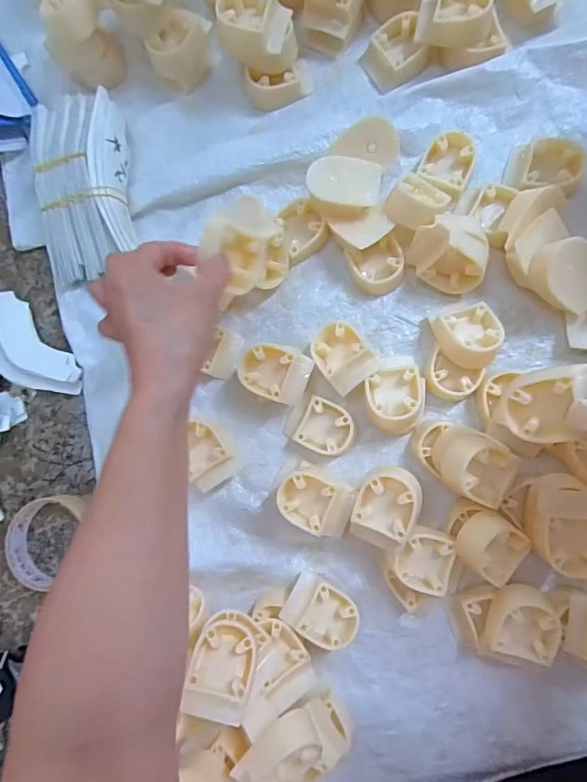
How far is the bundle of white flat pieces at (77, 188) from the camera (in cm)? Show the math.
Edge pixels: (65, 95), (92, 280)
Physical size ≈ 18.3 cm
Apparent size = √((92 - 65)² + (280 - 95)²) = 187 px
Focal length ≈ 440 px
Distance from the camera = focal length × physical size / apparent size = 440 × 18.3 / 187 = 43.1 cm
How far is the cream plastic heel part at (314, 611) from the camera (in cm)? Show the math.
Edge pixels: (289, 594), (355, 637)
Physical size ≈ 6.8 cm
Apparent size = √((355 - 289)² + (637 - 594)²) = 79 px
Distance from the camera = focal length × physical size / apparent size = 440 × 6.8 / 79 = 37.9 cm
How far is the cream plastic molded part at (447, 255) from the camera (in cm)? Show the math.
Edge pixels: (405, 255), (489, 254)
Physical size ≈ 7.2 cm
Apparent size = √((489 - 405)² + (255 - 254)²) = 84 px
Distance from the camera = focal length × physical size / apparent size = 440 × 7.2 / 84 = 37.7 cm
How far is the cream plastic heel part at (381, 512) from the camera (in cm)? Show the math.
Edge pixels: (403, 468), (373, 545)
Physical size ≈ 6.4 cm
Apparent size = √((403 - 373)² + (545 - 468)²) = 83 px
Distance from the camera = focal length × physical size / apparent size = 440 × 6.4 / 83 = 33.9 cm
